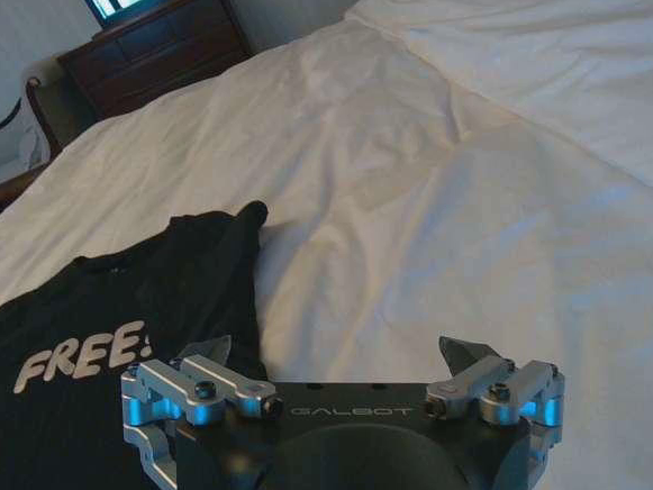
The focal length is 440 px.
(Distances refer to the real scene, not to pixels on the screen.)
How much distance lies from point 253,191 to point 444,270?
13.97 inches

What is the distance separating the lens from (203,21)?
9.033 ft

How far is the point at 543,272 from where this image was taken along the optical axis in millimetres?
349

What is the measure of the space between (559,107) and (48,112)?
308.9cm

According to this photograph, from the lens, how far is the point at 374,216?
0.492 m

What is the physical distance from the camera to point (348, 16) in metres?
1.470

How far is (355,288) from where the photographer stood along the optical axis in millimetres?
426

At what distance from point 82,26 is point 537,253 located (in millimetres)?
3660

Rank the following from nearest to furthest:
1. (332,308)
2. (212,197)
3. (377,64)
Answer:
(332,308) < (212,197) < (377,64)

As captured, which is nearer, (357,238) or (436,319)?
(436,319)

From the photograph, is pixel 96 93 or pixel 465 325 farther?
pixel 96 93

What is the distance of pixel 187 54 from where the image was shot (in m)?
2.840

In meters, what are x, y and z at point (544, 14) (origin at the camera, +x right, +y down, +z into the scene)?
(0.275, -0.292, 0.558)

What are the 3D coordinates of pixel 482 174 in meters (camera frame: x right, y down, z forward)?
(0.162, -0.073, 0.461)

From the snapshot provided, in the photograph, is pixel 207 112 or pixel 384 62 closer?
pixel 384 62

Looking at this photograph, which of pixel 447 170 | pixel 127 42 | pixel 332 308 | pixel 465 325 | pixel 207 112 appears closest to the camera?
pixel 465 325

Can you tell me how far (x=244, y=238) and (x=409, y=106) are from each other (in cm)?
36.5

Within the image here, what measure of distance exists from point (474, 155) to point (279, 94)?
2.063ft

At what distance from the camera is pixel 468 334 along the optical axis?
0.339 m

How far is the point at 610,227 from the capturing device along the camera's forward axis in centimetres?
35.9

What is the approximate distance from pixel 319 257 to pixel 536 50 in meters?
0.360

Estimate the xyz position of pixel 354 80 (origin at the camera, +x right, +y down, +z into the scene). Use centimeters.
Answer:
(5.4, -32.0, 85.6)

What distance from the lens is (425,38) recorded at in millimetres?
860
